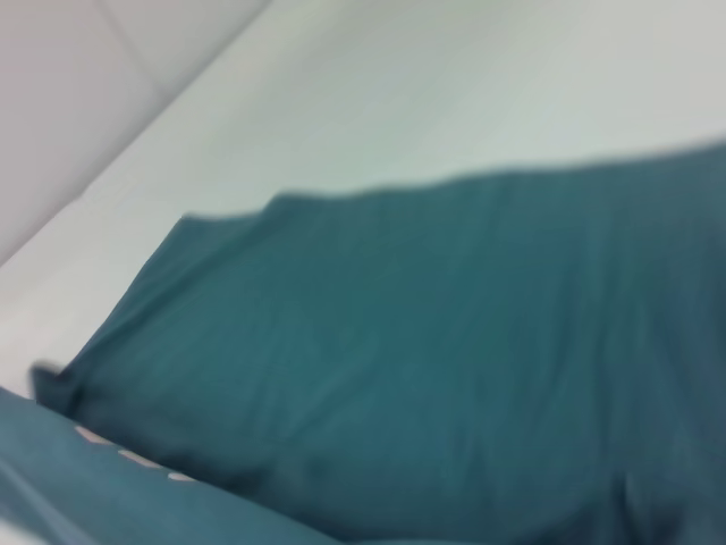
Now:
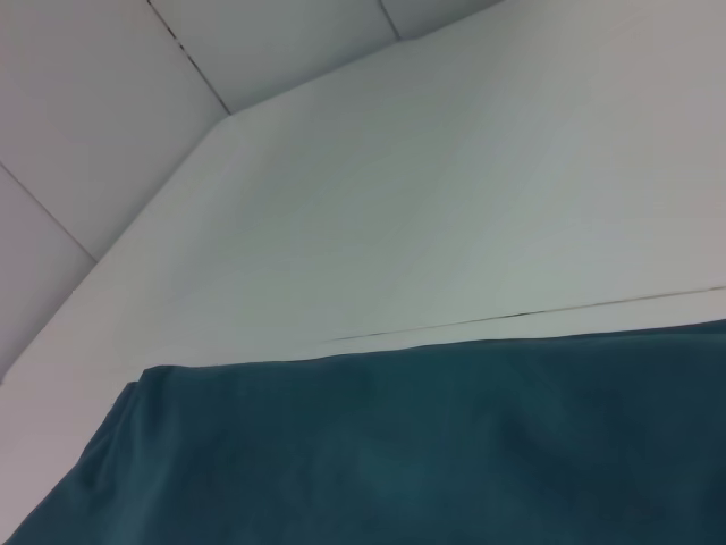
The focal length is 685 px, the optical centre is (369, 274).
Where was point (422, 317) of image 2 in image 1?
[459, 127]
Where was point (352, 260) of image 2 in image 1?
[404, 89]
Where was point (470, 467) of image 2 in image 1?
[480, 221]
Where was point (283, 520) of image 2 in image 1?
[328, 263]
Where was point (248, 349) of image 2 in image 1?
[308, 156]
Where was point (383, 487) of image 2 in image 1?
[410, 238]
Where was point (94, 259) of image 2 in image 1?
[167, 100]
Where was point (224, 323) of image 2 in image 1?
[287, 139]
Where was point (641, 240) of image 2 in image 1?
[654, 63]
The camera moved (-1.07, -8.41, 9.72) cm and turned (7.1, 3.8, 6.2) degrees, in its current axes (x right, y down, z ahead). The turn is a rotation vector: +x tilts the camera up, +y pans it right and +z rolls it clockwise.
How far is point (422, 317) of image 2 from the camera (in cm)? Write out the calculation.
Match in image 1: (459, 127)
Lens distortion: small
Corrected for the turn = (459, 127) rotated by (-7.1, -3.8, -6.2) degrees = (400, 208)
Disparity in y = 208 - 317 = -109 px
Pixels from centre = 208 - 274 = -66 px
Depth = (focal length * move down - pixels from centre * move ahead) / disparity = (685 * (-8.41) - (-66) * 9.72) / (-109) = (-5760.85 - (-641.52)) / (-109) = -5119.33 / (-109) = 47.0 cm
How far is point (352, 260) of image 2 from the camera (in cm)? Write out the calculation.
Match in image 1: (404, 89)
Lens distortion: small
Corrected for the turn = (404, 89) rotated by (-7.1, -3.8, -6.2) degrees = (343, 177)
Disparity in y = 177 - 260 = -83 px
Pixels from centre = 177 - 274 = -97 px
Depth = (focal length * move down - pixels from centre * move ahead) / disparity = (685 * (-8.41) - (-97) * 9.72) / (-83) = (-5760.85 - (-942.84)) / (-83) = -4818.01 / (-83) = 58.0 cm
